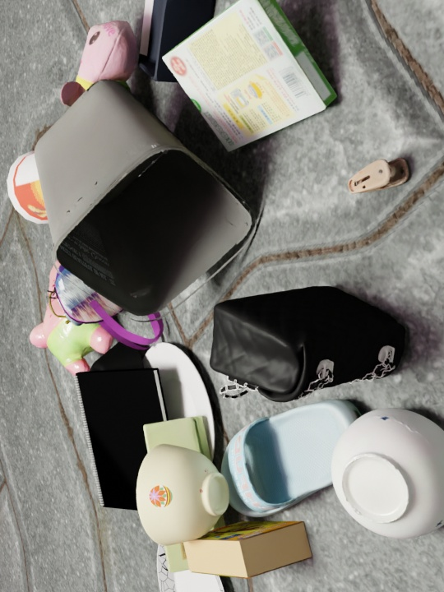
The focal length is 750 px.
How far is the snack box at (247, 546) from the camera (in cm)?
87.8
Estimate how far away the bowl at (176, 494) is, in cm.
87.9
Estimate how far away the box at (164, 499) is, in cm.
98.5
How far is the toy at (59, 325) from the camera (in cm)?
126.5
